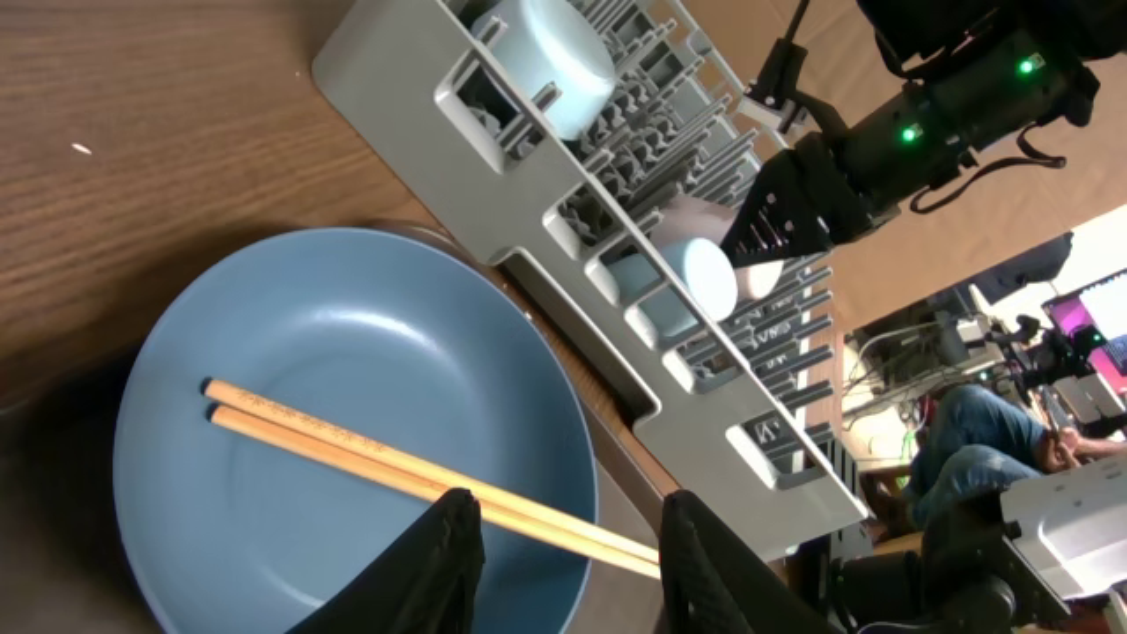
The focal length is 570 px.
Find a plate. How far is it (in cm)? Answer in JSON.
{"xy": [342, 319], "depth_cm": 27.7}
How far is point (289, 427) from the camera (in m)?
0.229
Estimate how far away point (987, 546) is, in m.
0.372
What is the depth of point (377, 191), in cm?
35.1
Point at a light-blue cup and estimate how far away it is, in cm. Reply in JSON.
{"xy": [694, 256], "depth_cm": 37.2}
